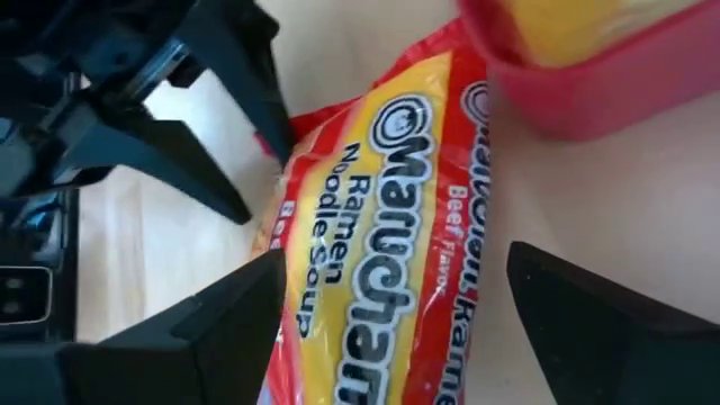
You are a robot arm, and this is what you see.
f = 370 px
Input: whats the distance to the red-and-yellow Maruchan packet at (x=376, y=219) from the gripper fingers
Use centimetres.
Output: 1.6
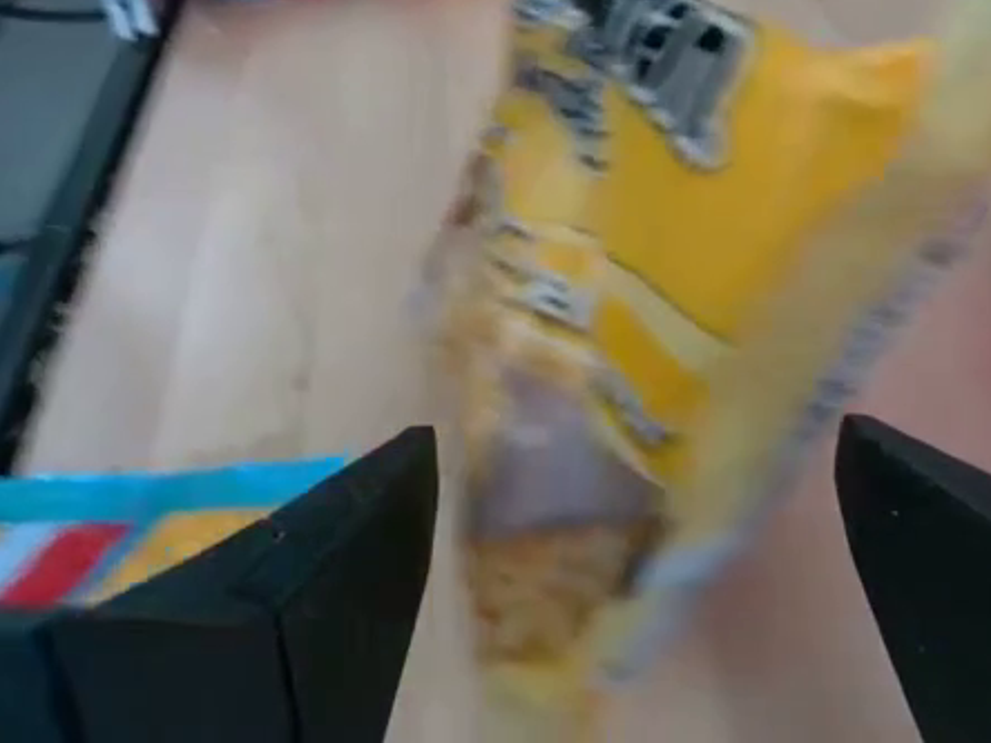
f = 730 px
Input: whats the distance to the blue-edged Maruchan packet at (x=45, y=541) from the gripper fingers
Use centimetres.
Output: 13.0
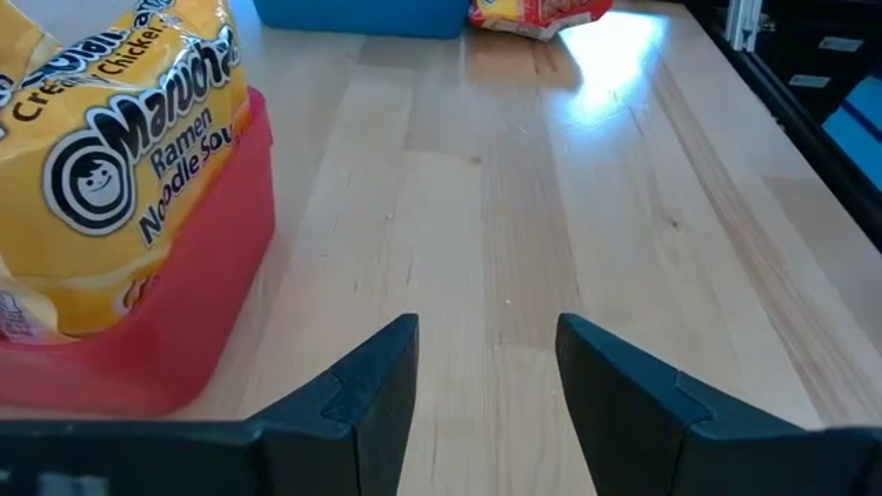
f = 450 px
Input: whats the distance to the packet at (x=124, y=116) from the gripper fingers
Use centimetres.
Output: 10.7
